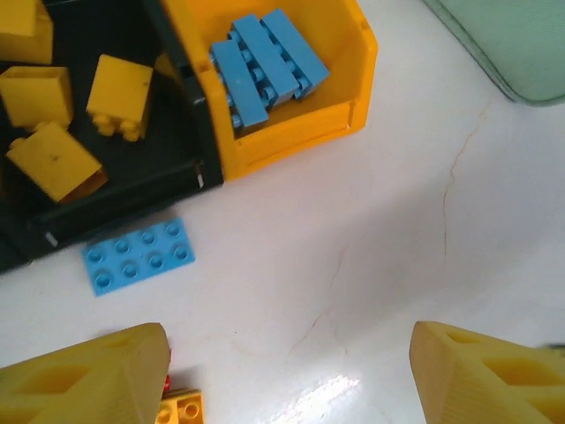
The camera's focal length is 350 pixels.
The segment joining the black plastic bin at (131, 196) and the flat light-blue studded plastic brick at (139, 256) has a length of 0.040m.
The width of the flat light-blue studded plastic brick is 0.031m.
The distance from the camera to the black plastic bin is 0.204m.
The camera's distance to the flat light-blue studded plastic brick comes out to 0.219m.
In the real world, the longest dimension of the flat light-blue studded plastic brick is about 0.063m.
